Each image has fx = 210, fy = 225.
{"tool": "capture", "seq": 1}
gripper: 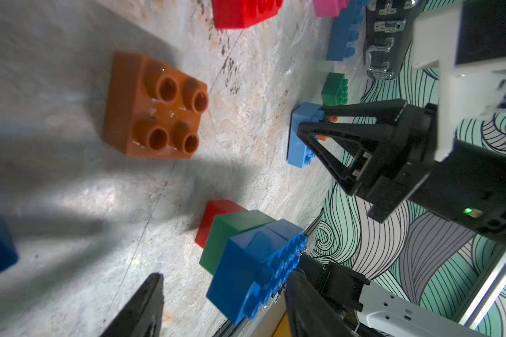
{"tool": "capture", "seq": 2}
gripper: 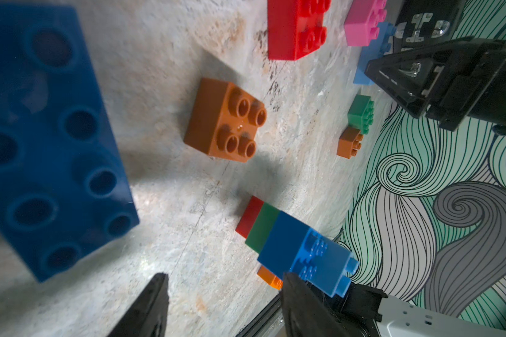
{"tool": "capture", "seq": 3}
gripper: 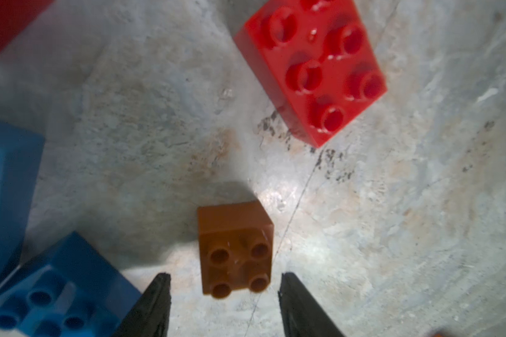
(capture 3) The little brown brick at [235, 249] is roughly 3.0 centimetres across.
